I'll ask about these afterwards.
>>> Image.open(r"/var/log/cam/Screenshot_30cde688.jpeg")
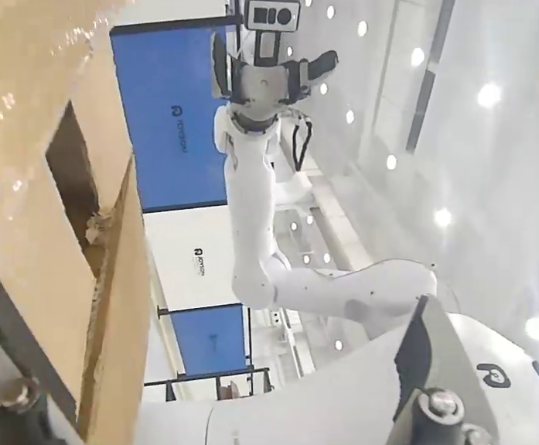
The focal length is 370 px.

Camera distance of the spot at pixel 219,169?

3.48 m

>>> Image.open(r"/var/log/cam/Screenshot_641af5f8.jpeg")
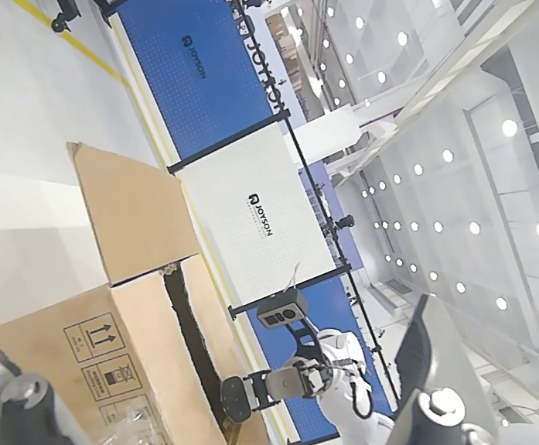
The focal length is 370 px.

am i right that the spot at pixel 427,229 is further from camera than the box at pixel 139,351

Yes

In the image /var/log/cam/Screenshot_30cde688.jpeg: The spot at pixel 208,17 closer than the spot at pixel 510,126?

Yes

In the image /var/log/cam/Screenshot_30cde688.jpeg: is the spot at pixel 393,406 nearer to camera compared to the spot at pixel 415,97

Yes

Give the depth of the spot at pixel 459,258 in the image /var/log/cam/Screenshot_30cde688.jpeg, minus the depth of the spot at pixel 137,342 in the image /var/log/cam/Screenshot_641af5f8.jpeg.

5.37 m

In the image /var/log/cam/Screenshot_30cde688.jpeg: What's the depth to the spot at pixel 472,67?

5.18 m

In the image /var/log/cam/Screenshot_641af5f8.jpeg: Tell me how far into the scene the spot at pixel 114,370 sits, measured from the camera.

0.28 m

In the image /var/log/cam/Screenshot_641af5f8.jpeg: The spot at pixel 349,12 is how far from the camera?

7.57 m

